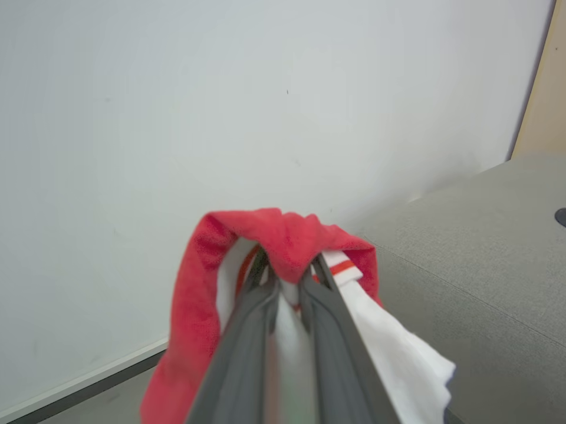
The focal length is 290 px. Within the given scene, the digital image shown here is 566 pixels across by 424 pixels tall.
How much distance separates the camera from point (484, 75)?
1079 mm

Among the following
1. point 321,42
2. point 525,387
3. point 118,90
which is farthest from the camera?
point 321,42

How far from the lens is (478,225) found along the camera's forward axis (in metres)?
0.558

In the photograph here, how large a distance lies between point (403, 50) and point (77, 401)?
1.209m

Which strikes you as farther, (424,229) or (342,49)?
(342,49)

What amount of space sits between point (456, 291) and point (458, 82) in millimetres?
858

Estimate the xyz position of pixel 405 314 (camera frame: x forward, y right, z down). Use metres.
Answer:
(0.517, 0.226, 0.188)

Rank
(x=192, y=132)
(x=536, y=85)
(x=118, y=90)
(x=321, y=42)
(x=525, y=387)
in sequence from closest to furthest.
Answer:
(x=525, y=387), (x=118, y=90), (x=192, y=132), (x=321, y=42), (x=536, y=85)

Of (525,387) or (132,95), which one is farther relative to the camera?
(132,95)

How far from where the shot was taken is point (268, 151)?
68.4cm

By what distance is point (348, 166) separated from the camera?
0.850m

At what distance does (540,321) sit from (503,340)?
0.057m

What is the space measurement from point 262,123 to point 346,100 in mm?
256

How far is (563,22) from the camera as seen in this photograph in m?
1.050

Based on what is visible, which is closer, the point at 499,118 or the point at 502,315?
the point at 502,315

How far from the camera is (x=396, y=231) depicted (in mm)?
592

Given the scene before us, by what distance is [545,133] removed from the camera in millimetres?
1190

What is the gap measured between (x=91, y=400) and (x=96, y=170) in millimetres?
529

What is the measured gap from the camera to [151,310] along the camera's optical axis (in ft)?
2.131

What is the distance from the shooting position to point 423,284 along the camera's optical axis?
0.497m

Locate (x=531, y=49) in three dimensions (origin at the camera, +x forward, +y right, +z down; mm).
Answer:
(1209, 1071, -703)

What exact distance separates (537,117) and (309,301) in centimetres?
161.6

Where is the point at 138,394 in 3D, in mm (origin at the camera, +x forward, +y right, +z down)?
(606, -322, 406)
